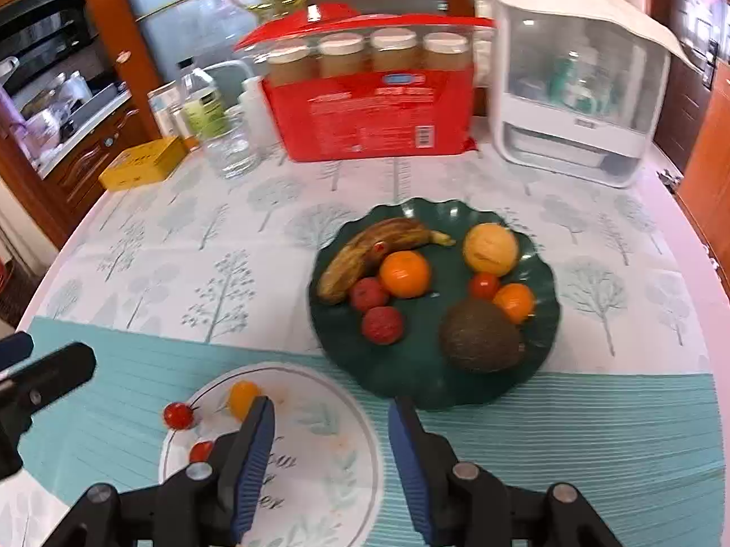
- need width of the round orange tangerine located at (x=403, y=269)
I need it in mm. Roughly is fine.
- 47 mm
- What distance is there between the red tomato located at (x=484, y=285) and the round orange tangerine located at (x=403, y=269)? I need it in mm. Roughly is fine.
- 77 mm
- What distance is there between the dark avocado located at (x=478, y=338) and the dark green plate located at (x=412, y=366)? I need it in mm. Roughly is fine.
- 69 mm
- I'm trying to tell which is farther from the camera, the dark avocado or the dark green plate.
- the dark green plate
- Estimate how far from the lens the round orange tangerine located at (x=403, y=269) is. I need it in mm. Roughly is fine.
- 301 mm
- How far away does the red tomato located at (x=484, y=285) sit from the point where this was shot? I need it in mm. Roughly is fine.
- 291 mm
